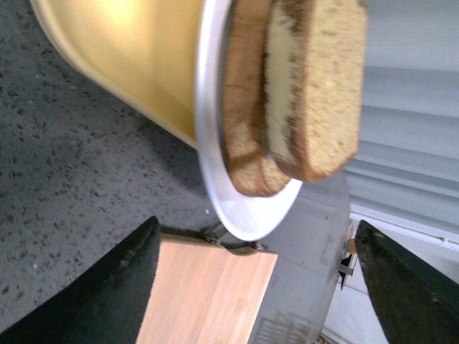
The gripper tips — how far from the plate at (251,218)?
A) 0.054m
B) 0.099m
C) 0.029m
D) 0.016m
B) 0.099m
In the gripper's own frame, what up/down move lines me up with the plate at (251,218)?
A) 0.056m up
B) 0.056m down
B) 0.056m down
